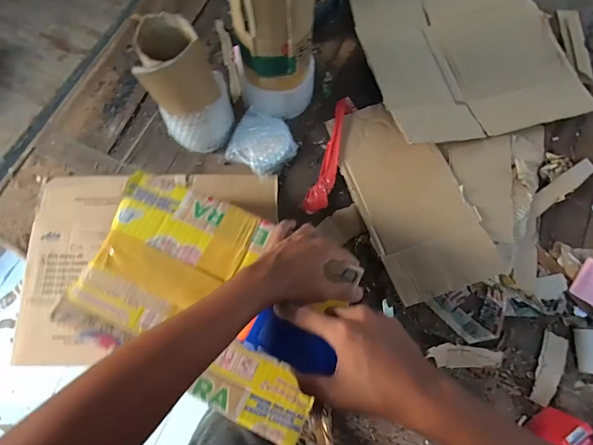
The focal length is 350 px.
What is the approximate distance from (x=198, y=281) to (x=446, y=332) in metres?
0.425

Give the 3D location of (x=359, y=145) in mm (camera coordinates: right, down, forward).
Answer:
(123, -149, 686)

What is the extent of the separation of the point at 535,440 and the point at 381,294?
355 mm

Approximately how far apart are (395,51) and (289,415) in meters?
0.692

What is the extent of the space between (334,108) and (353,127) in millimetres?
56

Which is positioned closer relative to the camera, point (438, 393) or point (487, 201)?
point (438, 393)

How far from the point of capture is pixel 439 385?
0.957ft

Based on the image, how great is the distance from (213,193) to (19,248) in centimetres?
36.1

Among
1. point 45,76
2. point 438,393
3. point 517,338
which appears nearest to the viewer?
point 438,393

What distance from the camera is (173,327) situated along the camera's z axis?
297mm

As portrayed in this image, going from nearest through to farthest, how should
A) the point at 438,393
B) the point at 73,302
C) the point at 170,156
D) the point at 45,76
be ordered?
the point at 438,393
the point at 73,302
the point at 170,156
the point at 45,76

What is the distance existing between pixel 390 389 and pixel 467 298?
0.401 meters

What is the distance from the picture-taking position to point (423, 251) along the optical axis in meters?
0.595

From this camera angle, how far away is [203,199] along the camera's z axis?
1.585 feet

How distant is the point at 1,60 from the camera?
1.437 metres

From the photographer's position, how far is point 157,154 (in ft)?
2.293

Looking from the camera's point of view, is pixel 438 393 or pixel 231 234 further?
pixel 231 234

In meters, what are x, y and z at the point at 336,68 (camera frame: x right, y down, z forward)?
(0.086, -0.329, 0.754)

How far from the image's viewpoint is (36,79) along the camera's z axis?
146.0 centimetres

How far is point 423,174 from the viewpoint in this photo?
640mm

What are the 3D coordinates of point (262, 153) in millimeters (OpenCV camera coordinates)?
(-63, -130, 672)

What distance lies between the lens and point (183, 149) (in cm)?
70.1
